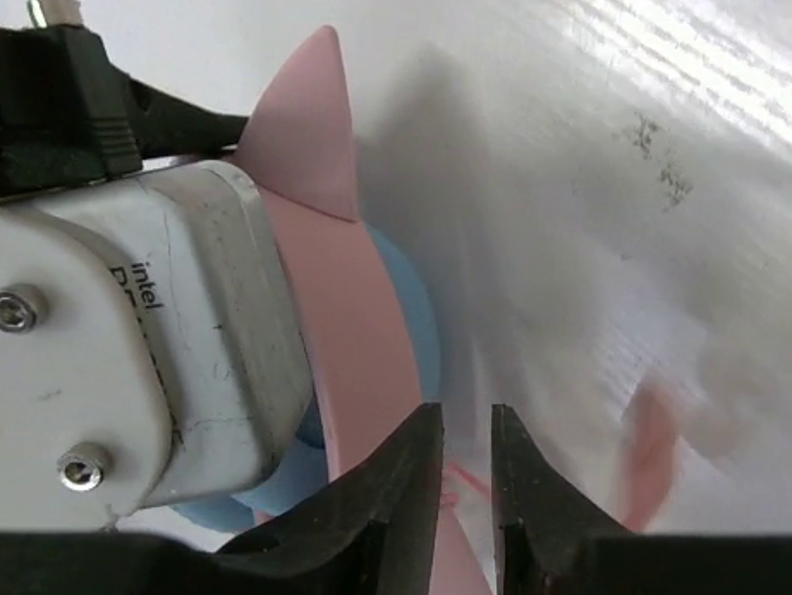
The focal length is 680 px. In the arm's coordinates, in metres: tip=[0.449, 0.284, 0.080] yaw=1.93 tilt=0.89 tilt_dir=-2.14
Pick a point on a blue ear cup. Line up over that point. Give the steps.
Blue ear cup: pixel (298, 477)
Spot straight below the gripper: (594, 366)
Offset right in the image ≈ -0.057 m
Offset up in the image ≈ -0.028 m
Image right, in the arm's axes = (cos(yaw), sin(yaw)) = (cos(1.93), sin(1.93)) = (-0.352, 0.936)
Image up, in the arm's axes = (-sin(yaw), cos(yaw)) = (-0.936, -0.352)
Move = offset right * image right + offset up * image up = -0.057 * (-0.352, 0.936) + (-0.028) * (-0.936, -0.352) = (0.046, -0.043) m
Target = tip + move = (0.449, 0.284) + (0.046, -0.043) = (0.495, 0.241) m
Distance to move = sqrt(0.046^2 + (-0.043)^2) = 0.063 m
Lined up before the move (within 0.02 m)? 0.063 >= 0.02, so no
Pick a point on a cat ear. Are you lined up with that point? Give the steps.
Cat ear: pixel (298, 136)
Spot straight below the gripper: (594, 366)
Offset right in the image ≈ -0.066 m
Offset up in the image ≈ 0.064 m
Image right, in the arm's axes = (cos(yaw), sin(yaw)) = (cos(1.93), sin(1.93)) = (-0.352, 0.936)
Image up, in the arm's axes = (-sin(yaw), cos(yaw)) = (-0.936, -0.352)
Move = offset right * image right + offset up * image up = -0.066 * (-0.352, 0.936) + 0.064 * (-0.936, -0.352) = (-0.037, -0.084) m
Target = tip + move = (0.449, 0.284) + (-0.037, -0.084) = (0.412, 0.200) m
Distance to move = sqrt((-0.037)^2 + (-0.084)^2) = 0.092 m
Lined up (within 0.02 m)? 0.092 >= 0.02, so no
